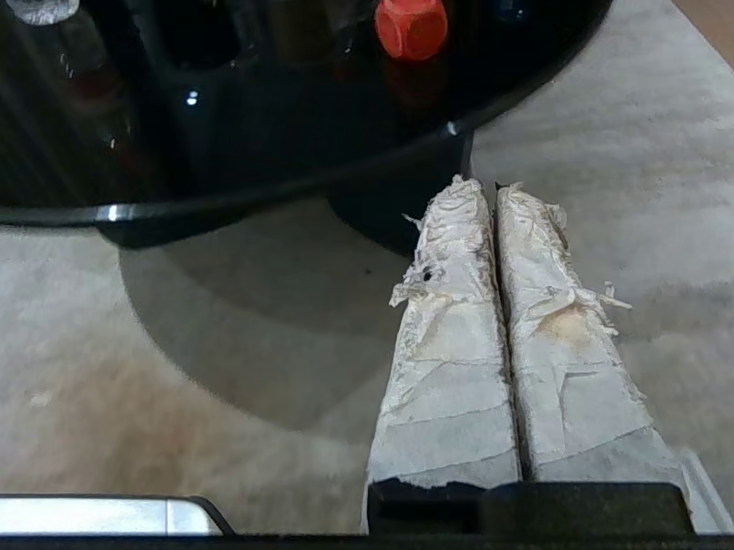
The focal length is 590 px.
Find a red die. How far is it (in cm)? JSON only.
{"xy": [411, 9], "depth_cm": 51.3}
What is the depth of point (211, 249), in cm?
97.3
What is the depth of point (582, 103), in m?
1.19
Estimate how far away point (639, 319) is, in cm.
83.4
